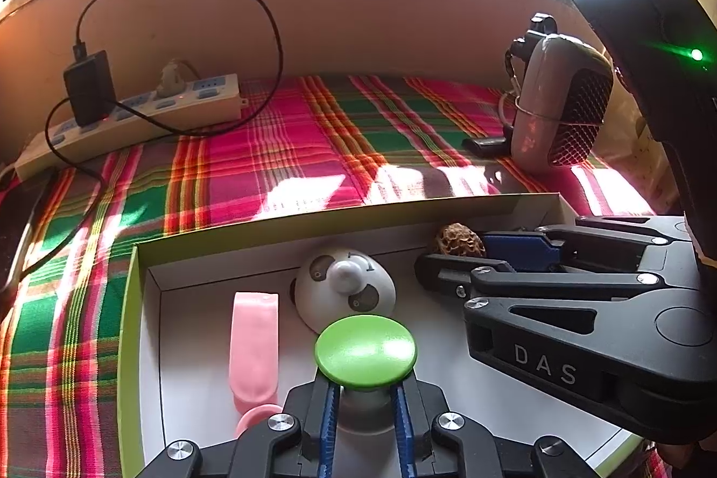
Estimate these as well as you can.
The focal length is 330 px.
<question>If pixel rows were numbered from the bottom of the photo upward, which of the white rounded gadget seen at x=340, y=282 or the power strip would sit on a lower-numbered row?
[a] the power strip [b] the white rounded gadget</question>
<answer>[b]</answer>
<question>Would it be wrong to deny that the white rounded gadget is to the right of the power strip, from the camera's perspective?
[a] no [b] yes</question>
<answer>[b]</answer>
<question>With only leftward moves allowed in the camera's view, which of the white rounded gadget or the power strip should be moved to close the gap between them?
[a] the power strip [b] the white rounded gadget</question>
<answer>[b]</answer>
